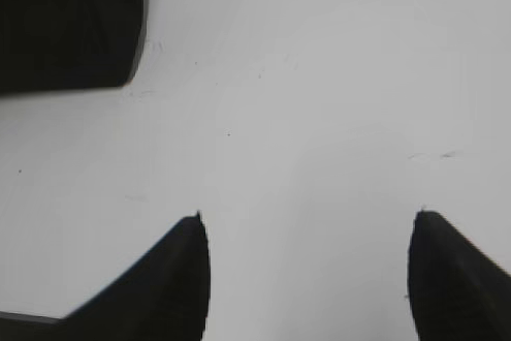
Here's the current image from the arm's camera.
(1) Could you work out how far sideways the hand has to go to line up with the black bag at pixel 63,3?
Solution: Left 0.170 m
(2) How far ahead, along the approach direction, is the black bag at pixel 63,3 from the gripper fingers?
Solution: 0.276 m
